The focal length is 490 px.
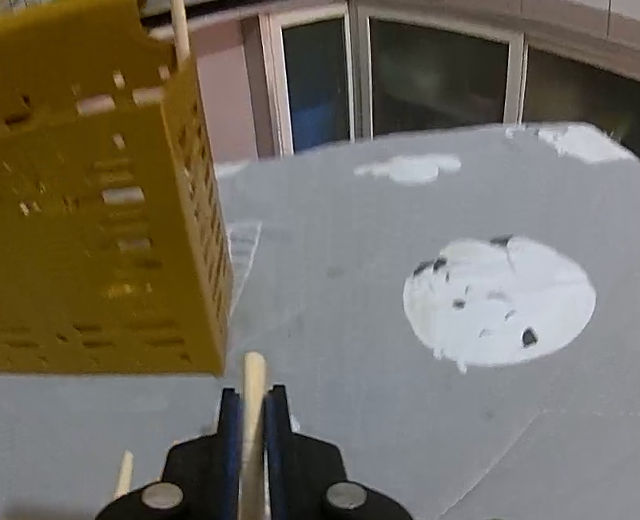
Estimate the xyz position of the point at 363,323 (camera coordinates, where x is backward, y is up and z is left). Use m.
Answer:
(-0.239, -0.031, -0.022)

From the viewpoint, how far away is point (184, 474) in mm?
79

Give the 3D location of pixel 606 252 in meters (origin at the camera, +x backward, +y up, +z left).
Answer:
(-0.278, 0.006, -0.185)

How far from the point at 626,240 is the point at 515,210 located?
0.273 ft

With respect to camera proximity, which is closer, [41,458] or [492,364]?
[41,458]

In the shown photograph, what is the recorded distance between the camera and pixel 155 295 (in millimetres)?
192

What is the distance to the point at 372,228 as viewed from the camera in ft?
0.984

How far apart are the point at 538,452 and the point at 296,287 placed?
0.487ft

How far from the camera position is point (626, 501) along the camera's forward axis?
0.153m

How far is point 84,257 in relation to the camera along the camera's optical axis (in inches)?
6.97

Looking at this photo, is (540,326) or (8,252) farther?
(540,326)

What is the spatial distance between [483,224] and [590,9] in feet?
4.463

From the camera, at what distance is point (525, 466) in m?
0.174

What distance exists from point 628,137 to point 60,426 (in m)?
1.192

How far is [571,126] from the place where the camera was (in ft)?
1.399

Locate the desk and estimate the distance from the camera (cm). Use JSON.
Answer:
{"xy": [408, 426], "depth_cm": 19.3}

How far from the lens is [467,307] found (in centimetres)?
24.5

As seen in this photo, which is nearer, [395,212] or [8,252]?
[8,252]
